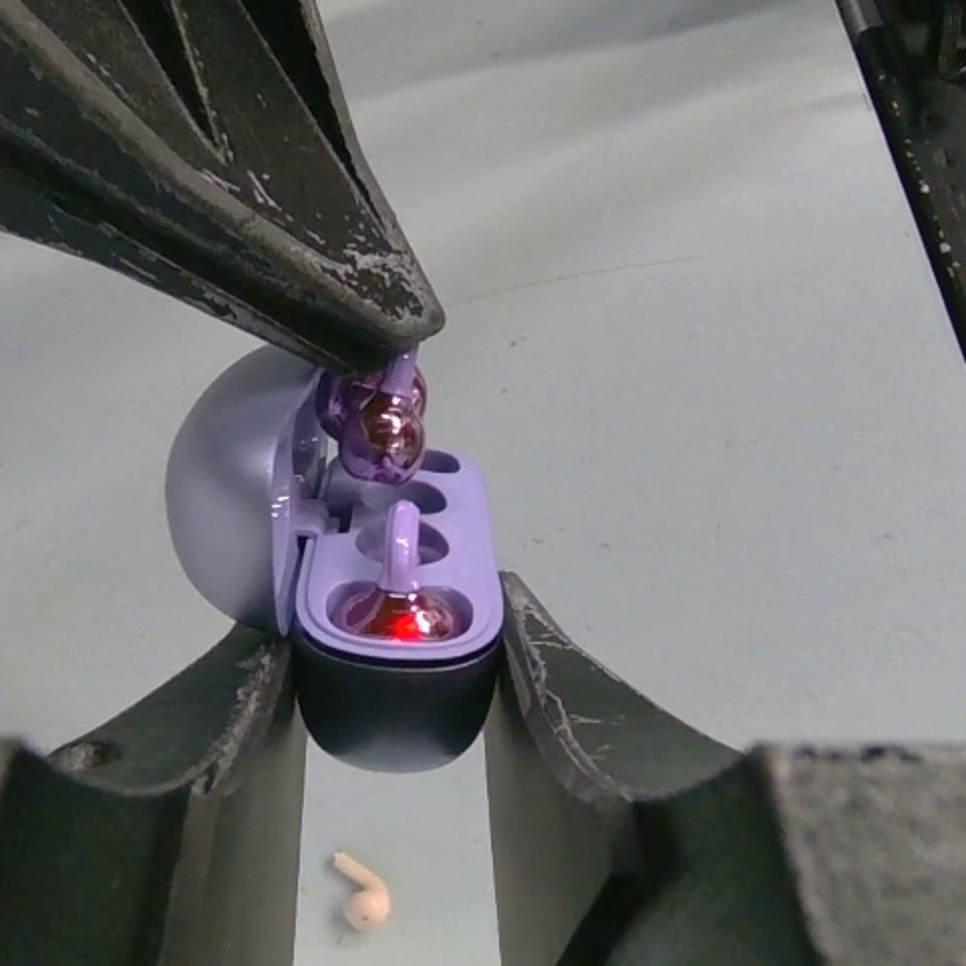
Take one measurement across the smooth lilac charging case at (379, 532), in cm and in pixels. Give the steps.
Physical span ~ 3.9 cm
Edge pixels: (259, 626), (467, 464)
Span in the image = sqrt((467 - 259)**2 + (626 - 464)**2) = 264 px
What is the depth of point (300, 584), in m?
0.113
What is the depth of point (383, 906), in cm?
32.7
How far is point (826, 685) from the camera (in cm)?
32.8
